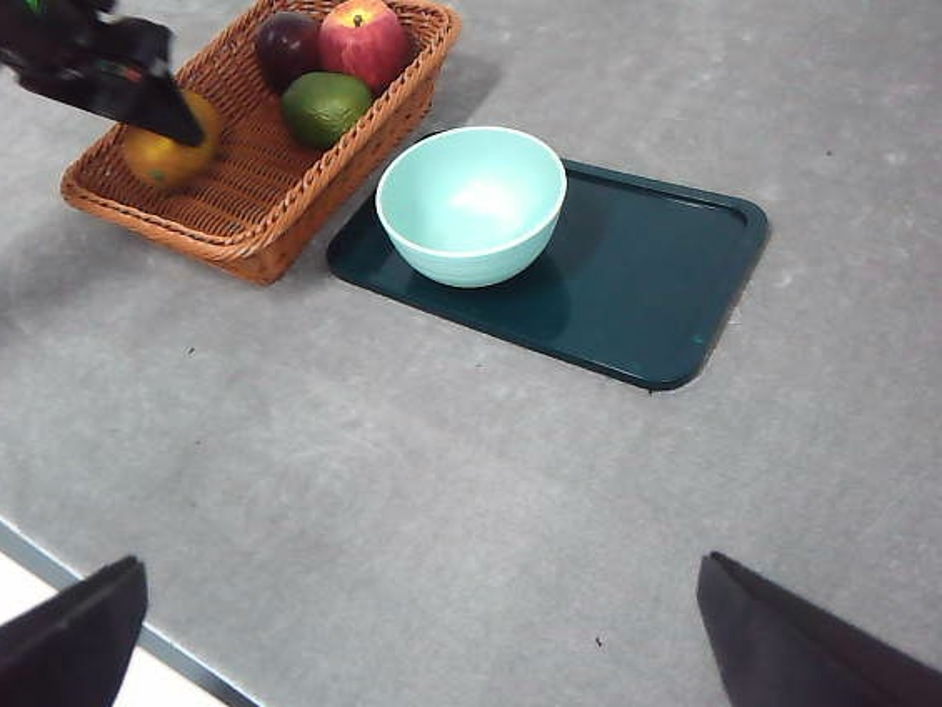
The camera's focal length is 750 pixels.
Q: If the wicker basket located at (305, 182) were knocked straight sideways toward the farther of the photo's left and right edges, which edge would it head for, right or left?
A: right
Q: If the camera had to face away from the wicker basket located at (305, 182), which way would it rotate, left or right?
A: right
